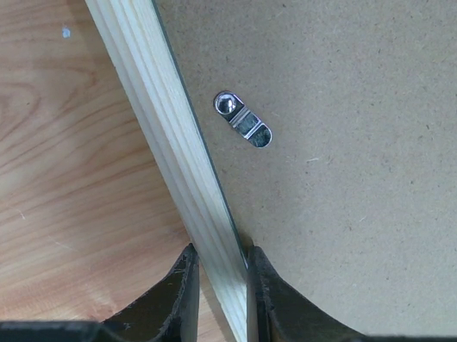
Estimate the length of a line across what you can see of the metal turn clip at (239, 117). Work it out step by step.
Physical size ≈ 2.5 cm
Opposite edges: (218, 95), (267, 145)
Size in pixels = √((267 − 218)² + (145 − 95)²) = 70 px
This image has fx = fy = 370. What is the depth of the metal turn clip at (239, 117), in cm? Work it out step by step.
Depth = focal length × physical size / size in pixels = 370 × 2.5 / 70 = 13.2 cm
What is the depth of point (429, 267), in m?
0.185
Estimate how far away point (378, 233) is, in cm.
16.6
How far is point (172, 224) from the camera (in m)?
0.150
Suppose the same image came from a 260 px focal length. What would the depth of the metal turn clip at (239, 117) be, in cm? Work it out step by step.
Depth = focal length × physical size / size in pixels = 260 × 2.5 / 70 = 9.3 cm
